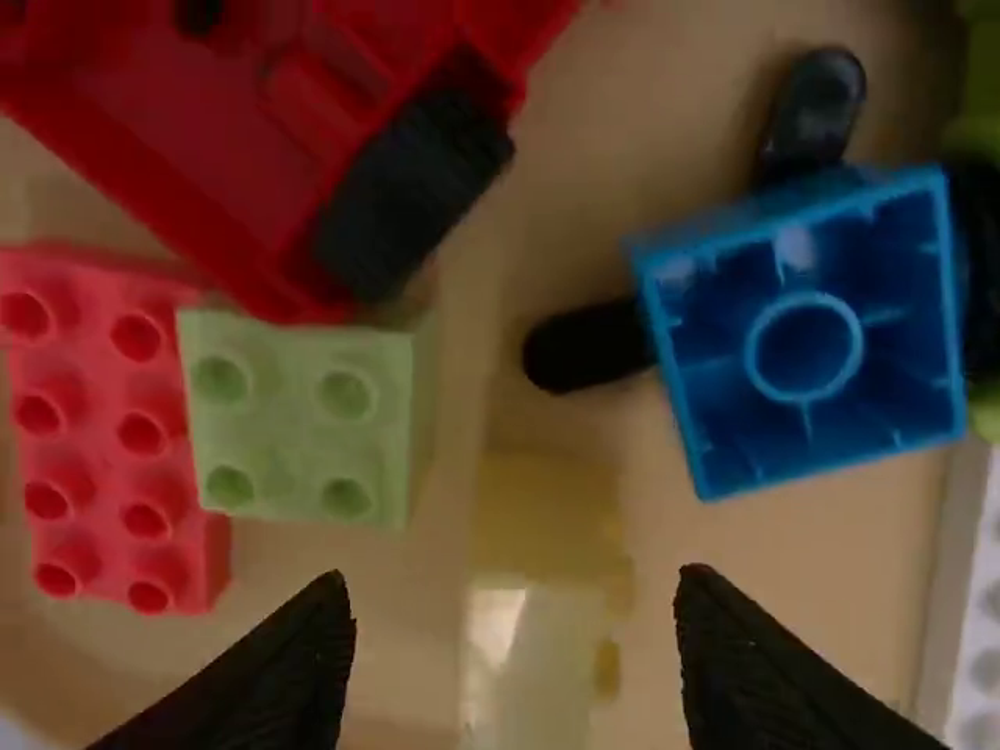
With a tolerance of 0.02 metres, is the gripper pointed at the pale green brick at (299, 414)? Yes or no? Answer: no
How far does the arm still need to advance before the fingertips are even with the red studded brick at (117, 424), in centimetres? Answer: 1.5 centimetres
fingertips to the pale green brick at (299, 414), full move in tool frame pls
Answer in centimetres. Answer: 3.1 centimetres left, 3.0 centimetres up, 0.6 centimetres forward
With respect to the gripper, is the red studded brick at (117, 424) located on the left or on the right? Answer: left
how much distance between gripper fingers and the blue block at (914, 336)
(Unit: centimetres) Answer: 6.6 centimetres
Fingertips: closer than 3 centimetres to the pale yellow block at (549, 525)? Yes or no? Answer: yes
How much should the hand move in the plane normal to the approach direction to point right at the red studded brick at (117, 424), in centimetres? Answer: 6.5 centimetres left, 2.3 centimetres up
